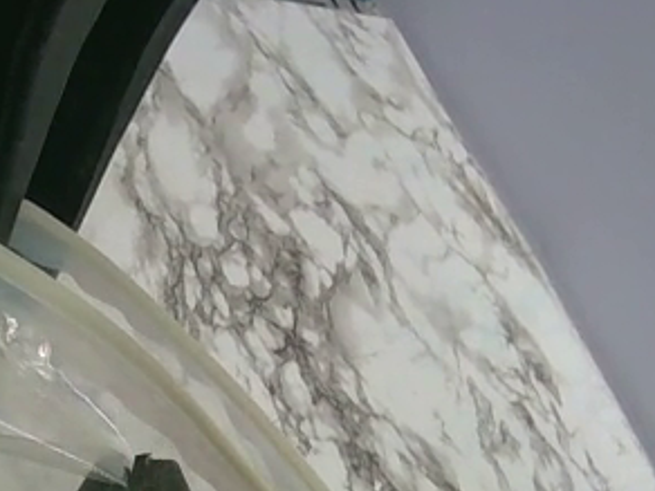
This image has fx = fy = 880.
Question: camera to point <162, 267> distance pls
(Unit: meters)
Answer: The camera is 0.574 m from point <162, 267>.

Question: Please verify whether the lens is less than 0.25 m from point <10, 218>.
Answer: Yes.

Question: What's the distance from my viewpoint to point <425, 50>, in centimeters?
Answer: I'd say 94.9 cm.

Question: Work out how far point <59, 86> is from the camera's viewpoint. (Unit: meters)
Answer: Maybe 0.138 m.

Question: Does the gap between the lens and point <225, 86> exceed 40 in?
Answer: No.

